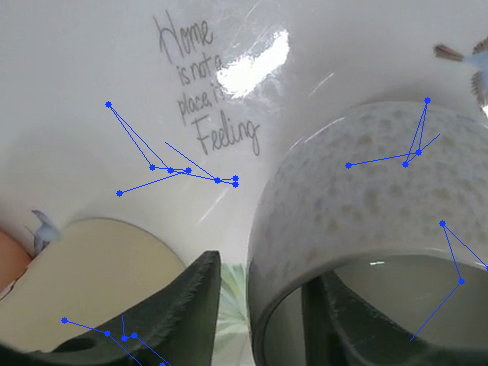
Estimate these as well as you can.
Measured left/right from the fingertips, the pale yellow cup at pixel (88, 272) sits 7.6 cm to the left.
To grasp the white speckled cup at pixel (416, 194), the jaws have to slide right.
